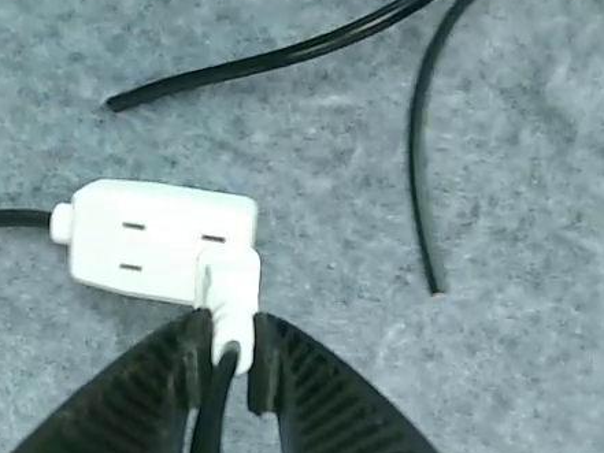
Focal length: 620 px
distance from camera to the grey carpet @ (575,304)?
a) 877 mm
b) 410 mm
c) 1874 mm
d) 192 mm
d
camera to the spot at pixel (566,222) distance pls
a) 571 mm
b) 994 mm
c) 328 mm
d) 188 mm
d
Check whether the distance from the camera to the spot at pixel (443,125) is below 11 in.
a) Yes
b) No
a
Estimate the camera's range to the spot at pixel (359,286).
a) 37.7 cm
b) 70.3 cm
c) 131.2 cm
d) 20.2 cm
d
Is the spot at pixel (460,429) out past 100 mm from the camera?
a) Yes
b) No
a
